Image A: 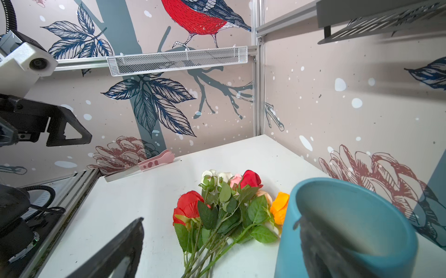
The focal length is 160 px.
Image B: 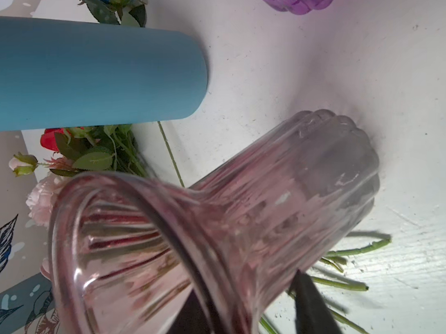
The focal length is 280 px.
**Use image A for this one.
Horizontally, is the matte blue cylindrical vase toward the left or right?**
right

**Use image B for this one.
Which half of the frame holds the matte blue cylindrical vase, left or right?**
left

